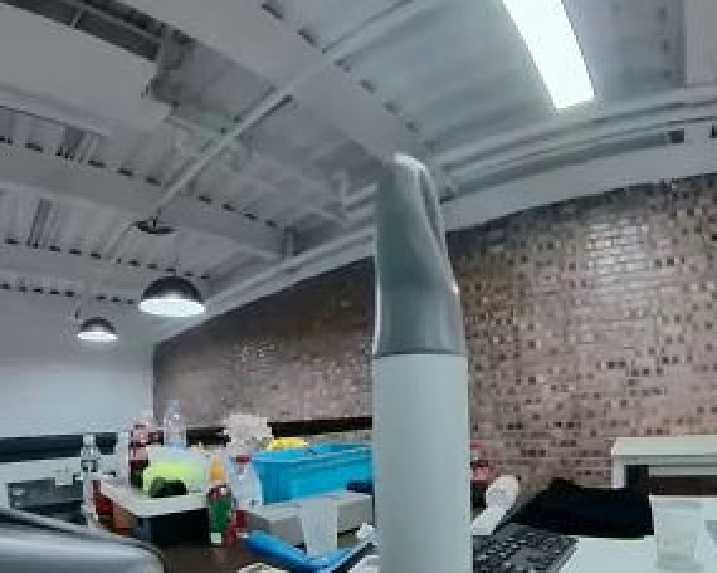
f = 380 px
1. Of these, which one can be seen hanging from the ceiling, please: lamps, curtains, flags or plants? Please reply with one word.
Lamps
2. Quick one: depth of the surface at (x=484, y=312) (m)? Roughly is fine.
2.5 meters.
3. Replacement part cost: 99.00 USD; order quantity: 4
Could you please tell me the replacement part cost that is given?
The replacement part cost is 99.00 USD.
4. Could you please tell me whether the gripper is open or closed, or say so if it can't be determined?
It can't be determined.
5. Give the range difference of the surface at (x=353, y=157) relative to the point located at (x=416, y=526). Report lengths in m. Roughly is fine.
3.0 meters.
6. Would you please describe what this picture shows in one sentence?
A tall grey and white object stands in the foreground of an indoor room with a brick-patterned wall, with bottles, a blue bin, a keyboard and other items on tables behind it.
